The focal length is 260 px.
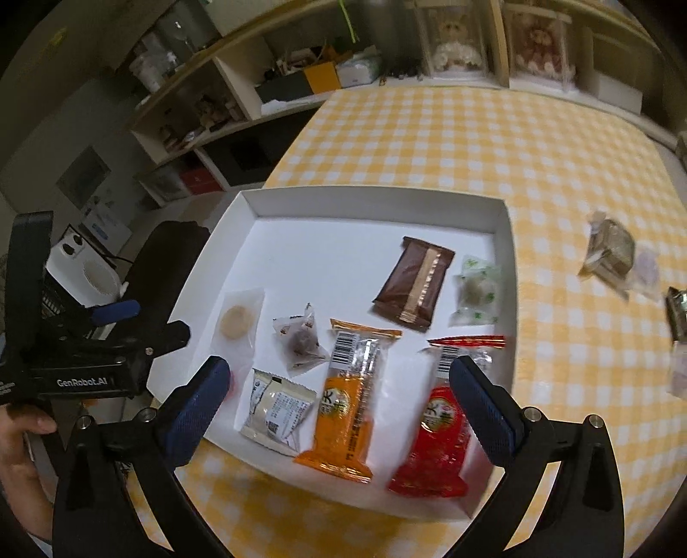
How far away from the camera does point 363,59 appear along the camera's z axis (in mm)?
502

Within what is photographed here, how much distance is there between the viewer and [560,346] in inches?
6.83

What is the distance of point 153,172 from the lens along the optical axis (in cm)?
106.0

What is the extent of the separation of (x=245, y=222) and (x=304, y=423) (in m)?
0.26

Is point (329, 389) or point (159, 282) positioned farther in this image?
point (159, 282)

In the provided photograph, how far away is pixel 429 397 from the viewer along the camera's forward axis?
0.557ft

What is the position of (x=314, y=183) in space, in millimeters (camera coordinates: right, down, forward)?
(-34, -141, 361)

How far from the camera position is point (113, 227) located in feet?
3.79

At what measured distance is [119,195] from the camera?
1327 mm

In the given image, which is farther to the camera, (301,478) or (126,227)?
(126,227)

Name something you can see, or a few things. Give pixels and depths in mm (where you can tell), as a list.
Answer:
- white tray (503, 241): 212 mm
- cream packet (277, 410): 197 mm
- orange packet (348, 404): 179 mm
- red packet (438, 438): 151 mm
- clear pyramid packet (303, 341)
- green-white packet (477, 294): 202 mm

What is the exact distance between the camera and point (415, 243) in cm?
25.2

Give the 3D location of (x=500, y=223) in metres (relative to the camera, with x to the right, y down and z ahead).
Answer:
(0.162, -0.057, 0.222)

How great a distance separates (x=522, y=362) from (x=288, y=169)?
40.4 centimetres

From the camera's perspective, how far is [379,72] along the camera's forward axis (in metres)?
0.54

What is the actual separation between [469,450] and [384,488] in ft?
0.24

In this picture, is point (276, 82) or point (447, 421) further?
point (276, 82)

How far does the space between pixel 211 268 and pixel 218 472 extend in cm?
23.7
